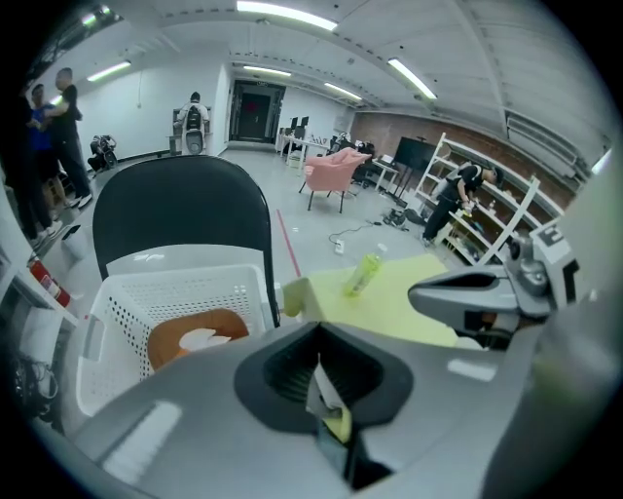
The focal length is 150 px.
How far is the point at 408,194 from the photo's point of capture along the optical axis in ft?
11.190

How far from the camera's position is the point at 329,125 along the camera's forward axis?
446.4 cm

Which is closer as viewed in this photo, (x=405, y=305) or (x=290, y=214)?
(x=405, y=305)

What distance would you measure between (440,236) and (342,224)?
202.3 centimetres

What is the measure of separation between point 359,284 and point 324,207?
69.43 inches

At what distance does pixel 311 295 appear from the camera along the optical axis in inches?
19.35

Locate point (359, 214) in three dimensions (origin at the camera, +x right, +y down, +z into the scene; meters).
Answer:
(0.659, -0.524, 2.168)

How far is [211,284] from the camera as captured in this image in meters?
0.253

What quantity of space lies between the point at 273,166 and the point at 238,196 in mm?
3594

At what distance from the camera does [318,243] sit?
4.586ft

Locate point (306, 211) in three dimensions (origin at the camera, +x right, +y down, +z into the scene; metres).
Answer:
(-0.132, -0.466, 1.805)

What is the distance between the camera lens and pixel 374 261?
384mm

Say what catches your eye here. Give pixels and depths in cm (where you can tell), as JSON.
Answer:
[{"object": "orange bowl", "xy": [185, 335]}, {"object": "white basket", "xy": [117, 291]}, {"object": "yellow-green bottle", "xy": [362, 273], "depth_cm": 41.4}]

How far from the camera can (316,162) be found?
174.1 cm

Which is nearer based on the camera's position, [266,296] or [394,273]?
[266,296]

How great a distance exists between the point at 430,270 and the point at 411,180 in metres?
3.670

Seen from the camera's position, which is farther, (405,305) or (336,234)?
(336,234)

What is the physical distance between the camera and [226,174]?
0.245 metres
